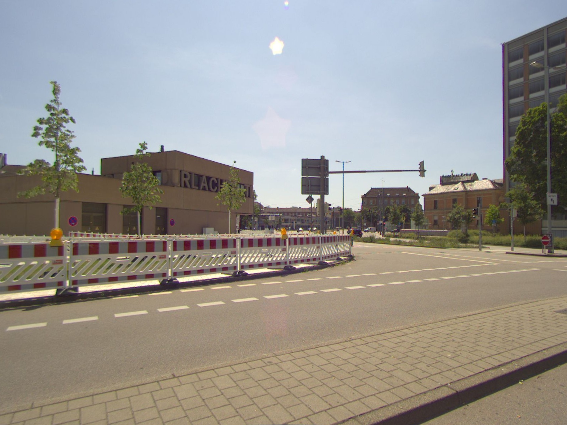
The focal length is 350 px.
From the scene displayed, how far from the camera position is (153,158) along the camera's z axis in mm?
29991

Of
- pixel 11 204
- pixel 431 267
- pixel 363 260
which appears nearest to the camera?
pixel 431 267

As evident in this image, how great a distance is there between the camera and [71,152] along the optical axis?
1105cm

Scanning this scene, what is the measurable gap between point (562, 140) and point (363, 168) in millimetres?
29170

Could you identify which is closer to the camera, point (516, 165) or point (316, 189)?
point (316, 189)

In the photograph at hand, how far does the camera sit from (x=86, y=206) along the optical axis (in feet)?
73.7

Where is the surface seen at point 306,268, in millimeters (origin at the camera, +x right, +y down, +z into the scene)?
(788, 1844, 11811)

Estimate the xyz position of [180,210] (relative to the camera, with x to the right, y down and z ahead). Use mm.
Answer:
(-8722, -152, 29816)

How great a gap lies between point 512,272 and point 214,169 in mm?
27999

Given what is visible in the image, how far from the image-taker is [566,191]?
118 ft

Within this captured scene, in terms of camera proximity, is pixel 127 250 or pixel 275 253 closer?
pixel 127 250

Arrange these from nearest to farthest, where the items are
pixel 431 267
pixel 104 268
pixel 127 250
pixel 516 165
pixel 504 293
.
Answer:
pixel 504 293
pixel 127 250
pixel 431 267
pixel 104 268
pixel 516 165

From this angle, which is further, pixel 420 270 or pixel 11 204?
pixel 11 204

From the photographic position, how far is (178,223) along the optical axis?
29354 millimetres

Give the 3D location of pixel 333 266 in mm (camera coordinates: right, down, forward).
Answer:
(1819, 1878, 12620)

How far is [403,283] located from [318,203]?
15638 millimetres

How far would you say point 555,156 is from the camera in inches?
1507

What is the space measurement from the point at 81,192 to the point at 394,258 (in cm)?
1882

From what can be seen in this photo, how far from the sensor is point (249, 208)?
4016cm

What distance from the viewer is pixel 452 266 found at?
1207 centimetres

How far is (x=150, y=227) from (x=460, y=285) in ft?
77.5

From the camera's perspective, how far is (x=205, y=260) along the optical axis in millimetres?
15036

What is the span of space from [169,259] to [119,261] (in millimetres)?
2223
